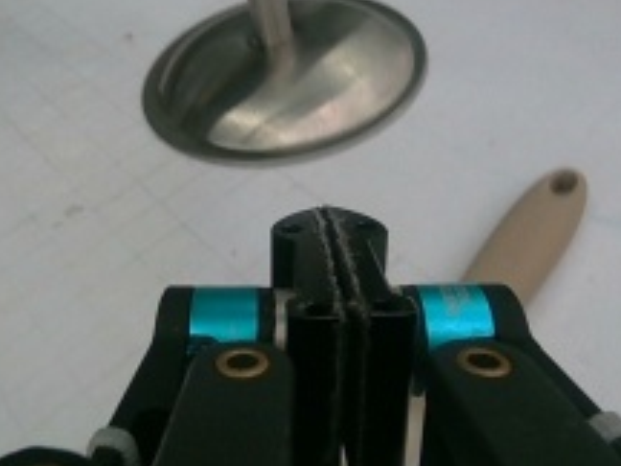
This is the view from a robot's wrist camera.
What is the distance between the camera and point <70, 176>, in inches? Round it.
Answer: The depth is 11 inches.
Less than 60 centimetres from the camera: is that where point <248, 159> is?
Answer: yes
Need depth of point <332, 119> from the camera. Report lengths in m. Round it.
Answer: Close to 0.29 metres.
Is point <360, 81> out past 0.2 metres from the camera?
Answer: yes
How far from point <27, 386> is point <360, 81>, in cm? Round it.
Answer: Best guess: 20 centimetres.
